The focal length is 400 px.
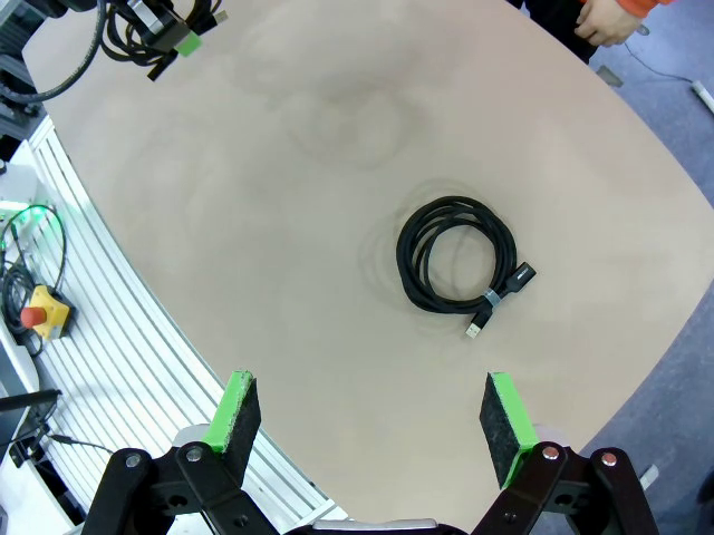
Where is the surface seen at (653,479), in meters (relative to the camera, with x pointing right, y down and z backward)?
(1.166, 0.798, -1.126)

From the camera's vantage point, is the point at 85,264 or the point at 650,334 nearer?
the point at 650,334

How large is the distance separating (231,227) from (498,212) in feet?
0.984

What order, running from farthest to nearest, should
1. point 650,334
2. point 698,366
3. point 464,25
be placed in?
1. point 698,366
2. point 464,25
3. point 650,334

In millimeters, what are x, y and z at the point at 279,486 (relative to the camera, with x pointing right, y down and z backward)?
(-123, 331, -571)

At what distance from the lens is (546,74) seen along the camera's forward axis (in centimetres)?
41.5

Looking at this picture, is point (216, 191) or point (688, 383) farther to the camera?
point (688, 383)

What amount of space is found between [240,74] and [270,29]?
0.256 ft

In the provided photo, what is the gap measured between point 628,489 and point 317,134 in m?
0.444

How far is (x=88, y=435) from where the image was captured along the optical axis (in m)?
0.623

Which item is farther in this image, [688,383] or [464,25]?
[688,383]

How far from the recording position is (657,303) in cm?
38.3

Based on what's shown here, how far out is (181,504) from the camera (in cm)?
8.9

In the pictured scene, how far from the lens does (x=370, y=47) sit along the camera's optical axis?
0.443m

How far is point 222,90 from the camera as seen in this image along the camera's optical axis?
18.25 inches

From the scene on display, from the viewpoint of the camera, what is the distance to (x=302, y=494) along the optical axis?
56.6cm

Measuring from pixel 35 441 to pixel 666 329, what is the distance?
1117mm

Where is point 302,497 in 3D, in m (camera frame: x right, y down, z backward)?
(-0.086, 0.347, -0.565)

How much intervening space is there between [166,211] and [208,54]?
0.229 m

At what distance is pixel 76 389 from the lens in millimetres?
631

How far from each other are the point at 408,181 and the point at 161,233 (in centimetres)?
30.6

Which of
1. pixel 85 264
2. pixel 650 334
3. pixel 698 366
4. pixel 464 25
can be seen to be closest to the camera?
pixel 650 334

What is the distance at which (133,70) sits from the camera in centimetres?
48.8
